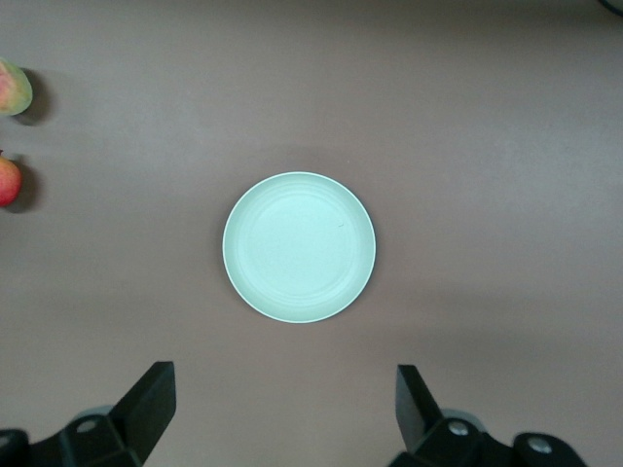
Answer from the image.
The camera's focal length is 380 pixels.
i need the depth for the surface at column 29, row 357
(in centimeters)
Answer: Roughly 60.8 cm
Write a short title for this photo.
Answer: Mint plate before a robot gripper
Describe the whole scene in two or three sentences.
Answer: A round, pale mint-green plate sits empty near the middle of a plain greyish-beige surface, seen from above. Two fruit-like objects, one yellowish-green with a pink blush and one red, are partly cut off at the left edge. Two black gripper fingers reach in from the bottom corners, and a bit of something dark shows at the top right corner.
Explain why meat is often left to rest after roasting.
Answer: Resting lets the juices settle back through the meat, so less runs out when it is carved.
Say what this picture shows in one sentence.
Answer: It shows a top-down view of a light mint plate on a plain surface, with two fruit-like items at the left edge and black gripper fingers at the bottom.
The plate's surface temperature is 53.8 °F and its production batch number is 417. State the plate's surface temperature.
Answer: The plate's surface temperature is 53.8 °F.
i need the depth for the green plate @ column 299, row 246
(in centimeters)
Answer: Roughly 57.6 cm
